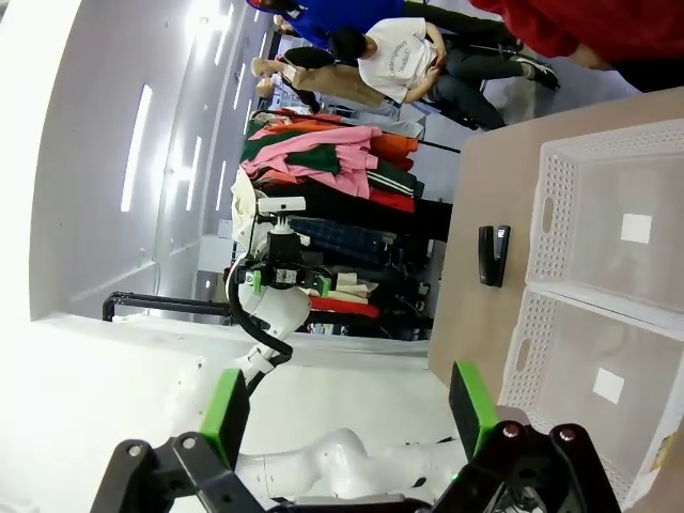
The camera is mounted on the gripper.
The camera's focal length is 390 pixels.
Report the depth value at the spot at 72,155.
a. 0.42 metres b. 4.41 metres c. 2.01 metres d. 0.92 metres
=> c
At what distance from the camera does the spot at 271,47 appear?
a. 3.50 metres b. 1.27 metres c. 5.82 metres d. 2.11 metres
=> c
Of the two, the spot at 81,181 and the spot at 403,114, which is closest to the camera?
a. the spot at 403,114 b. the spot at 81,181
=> b
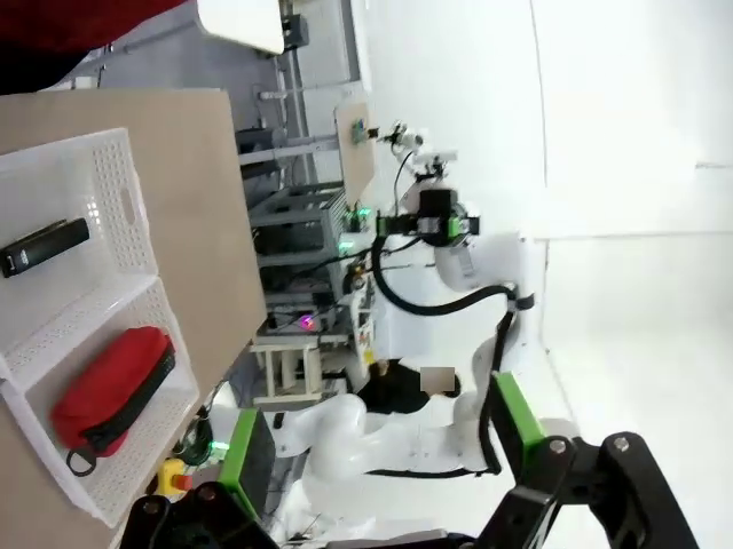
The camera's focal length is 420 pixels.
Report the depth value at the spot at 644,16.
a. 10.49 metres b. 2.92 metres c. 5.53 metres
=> b
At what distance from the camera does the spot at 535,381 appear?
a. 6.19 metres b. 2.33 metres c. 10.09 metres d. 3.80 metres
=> d
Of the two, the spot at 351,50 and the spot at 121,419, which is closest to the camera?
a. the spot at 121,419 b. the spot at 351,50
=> a
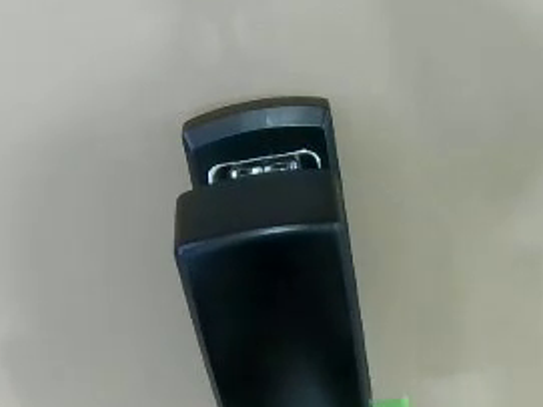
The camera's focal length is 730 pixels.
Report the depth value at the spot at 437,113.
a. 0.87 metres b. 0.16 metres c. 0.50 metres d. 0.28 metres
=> b
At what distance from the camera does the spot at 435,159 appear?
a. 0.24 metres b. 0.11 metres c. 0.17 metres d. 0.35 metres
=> c
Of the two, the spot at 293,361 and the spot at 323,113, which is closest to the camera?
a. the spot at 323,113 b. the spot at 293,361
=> b
